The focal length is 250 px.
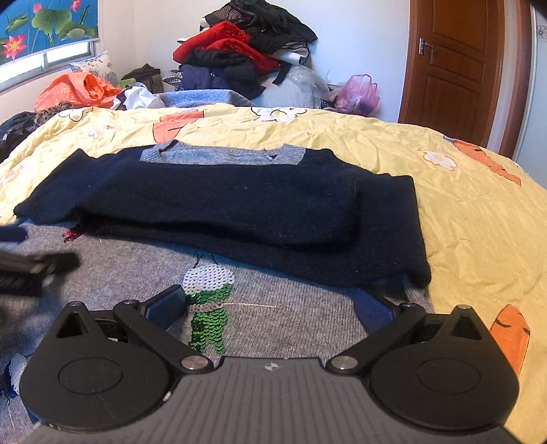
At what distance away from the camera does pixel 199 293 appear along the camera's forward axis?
0.142 m

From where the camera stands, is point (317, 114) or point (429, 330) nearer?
point (429, 330)

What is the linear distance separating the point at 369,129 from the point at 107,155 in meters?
0.423

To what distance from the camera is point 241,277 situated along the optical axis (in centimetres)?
15.4

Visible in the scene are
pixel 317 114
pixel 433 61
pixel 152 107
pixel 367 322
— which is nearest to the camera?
pixel 367 322

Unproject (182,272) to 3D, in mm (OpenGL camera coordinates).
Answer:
(-57, -28, -155)

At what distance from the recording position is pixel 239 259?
0.160 meters

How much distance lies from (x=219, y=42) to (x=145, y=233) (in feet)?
4.920

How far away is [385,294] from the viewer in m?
0.138

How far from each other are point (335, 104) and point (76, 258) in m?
1.839

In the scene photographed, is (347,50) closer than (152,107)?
No

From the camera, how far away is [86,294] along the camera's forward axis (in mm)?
133

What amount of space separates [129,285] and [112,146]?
12.21 inches

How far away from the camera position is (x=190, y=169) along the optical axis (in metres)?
0.233

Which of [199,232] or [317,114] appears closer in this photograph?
[199,232]

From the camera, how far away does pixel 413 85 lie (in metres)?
1.562

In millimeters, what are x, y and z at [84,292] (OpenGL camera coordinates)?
(-126, -44, -135)

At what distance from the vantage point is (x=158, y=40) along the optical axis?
1.867 meters

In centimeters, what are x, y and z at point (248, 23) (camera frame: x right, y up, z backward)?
(-14.5, 132.6, -124.9)

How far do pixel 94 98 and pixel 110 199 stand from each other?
801 mm

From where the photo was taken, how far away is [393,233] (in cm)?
16.4

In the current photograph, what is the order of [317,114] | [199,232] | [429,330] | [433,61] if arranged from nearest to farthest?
[429,330]
[199,232]
[317,114]
[433,61]

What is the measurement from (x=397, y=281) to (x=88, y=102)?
37.04 inches
